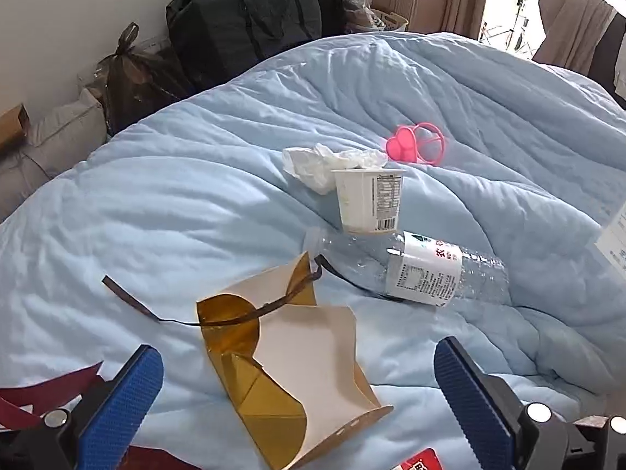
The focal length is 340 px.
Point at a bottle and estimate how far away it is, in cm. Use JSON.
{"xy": [400, 264], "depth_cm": 28.8}
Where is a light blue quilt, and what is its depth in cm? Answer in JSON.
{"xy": [188, 203], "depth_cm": 29.2}
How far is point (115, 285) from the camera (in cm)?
23.5
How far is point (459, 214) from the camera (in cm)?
33.0
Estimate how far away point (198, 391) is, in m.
0.216
